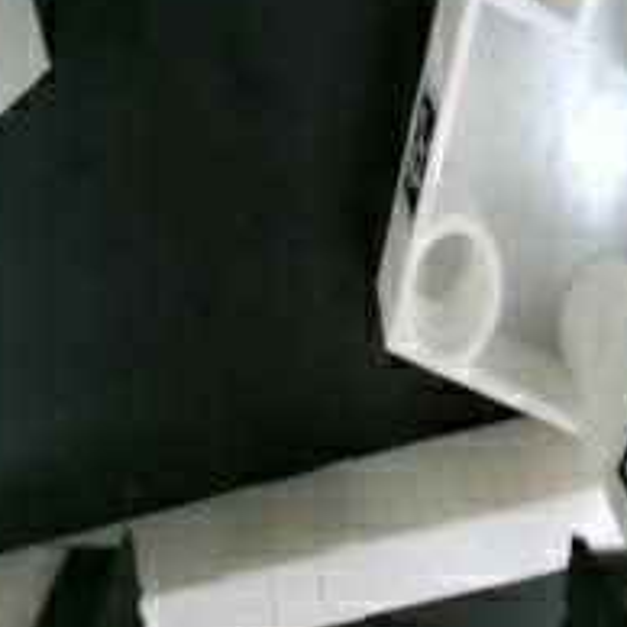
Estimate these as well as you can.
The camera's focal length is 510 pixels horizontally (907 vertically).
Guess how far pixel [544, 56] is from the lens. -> 173mm
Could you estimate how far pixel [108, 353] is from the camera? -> 207mm
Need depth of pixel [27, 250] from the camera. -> 196mm
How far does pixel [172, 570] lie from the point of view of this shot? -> 207mm
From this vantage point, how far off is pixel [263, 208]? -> 191mm
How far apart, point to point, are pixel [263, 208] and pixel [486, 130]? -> 82mm
